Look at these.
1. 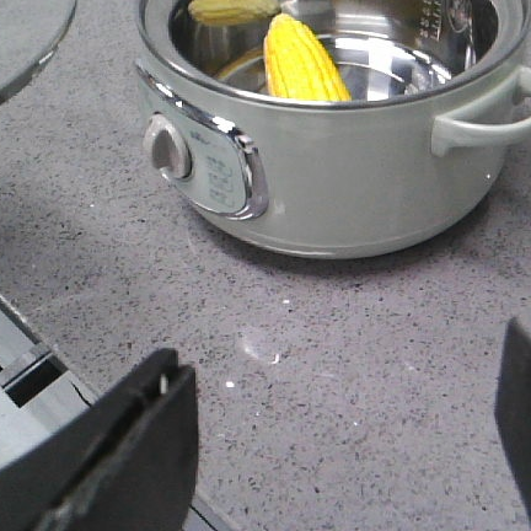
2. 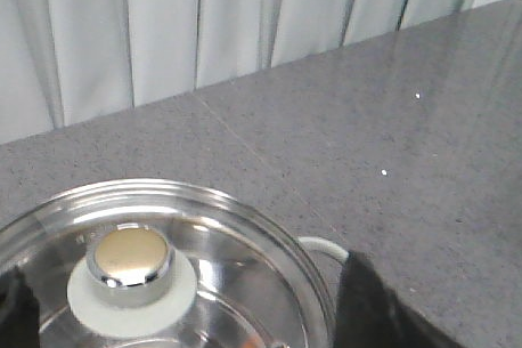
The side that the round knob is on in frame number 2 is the left.
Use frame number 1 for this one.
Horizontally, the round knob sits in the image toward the left.
